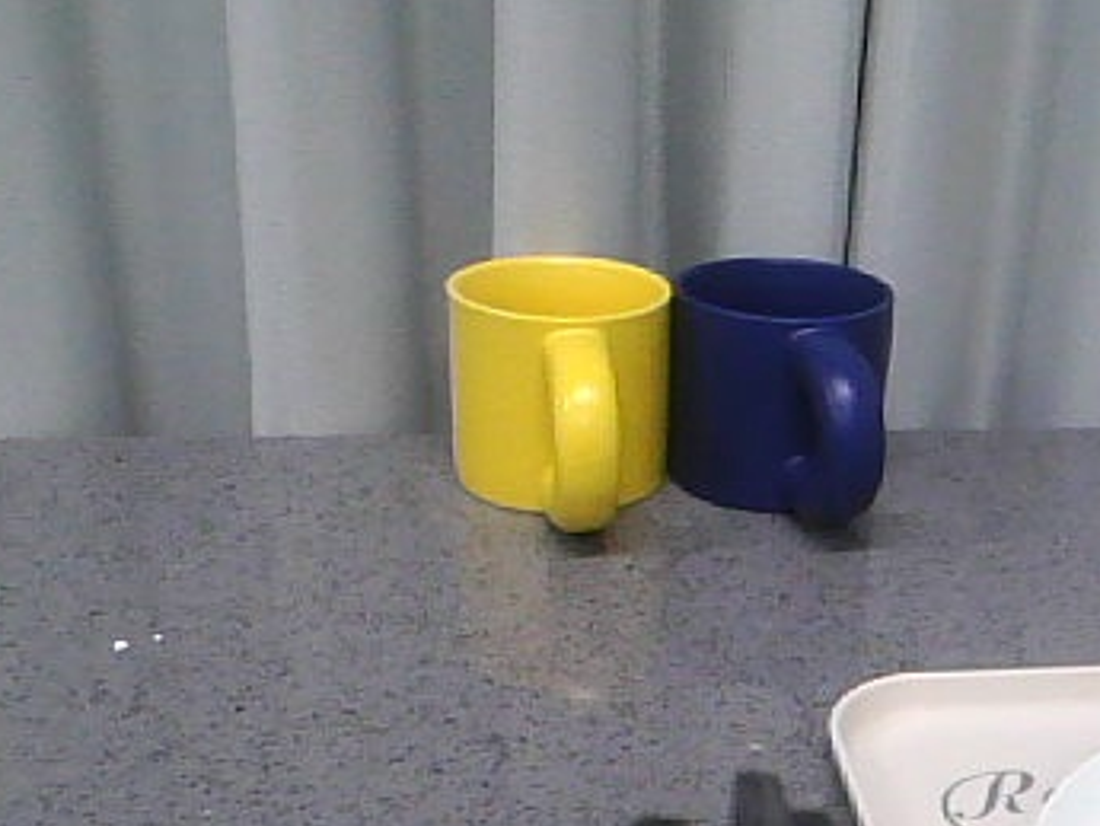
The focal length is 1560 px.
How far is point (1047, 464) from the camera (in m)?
0.691
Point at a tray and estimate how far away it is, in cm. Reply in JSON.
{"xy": [951, 760], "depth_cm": 46.8}
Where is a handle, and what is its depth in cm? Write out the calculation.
Position in the image: (581, 476)
Endpoints: (581, 330), (581, 530)
Span in pixels = 530 - 330 = 200 px
Actual span: about 7.5 cm
Distance from the camera = focal length * actual span / span in pixels = 1560 * 7.5 / 200 = 58.5 cm
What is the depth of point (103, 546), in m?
0.577
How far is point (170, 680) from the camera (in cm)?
49.2
